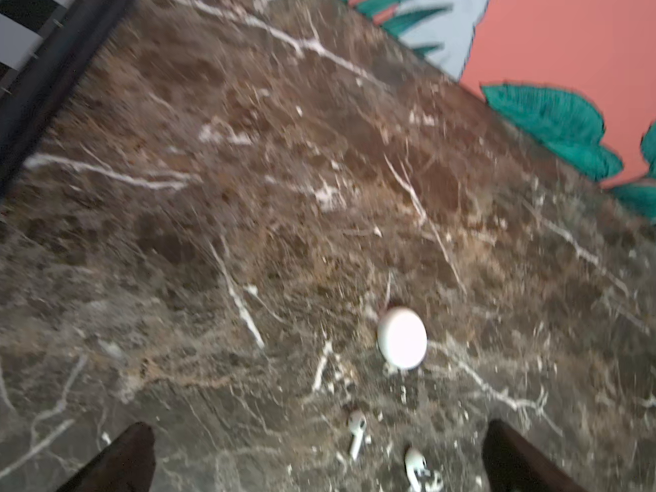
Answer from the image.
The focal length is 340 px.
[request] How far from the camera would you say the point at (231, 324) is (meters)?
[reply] Depth: 0.252 m.
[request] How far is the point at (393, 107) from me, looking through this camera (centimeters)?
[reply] I'd say 40.2 cm.
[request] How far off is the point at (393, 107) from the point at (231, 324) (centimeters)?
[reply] approx 29.7 cm
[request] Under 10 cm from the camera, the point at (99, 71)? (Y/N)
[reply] N
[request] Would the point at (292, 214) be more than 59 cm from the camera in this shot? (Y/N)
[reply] N
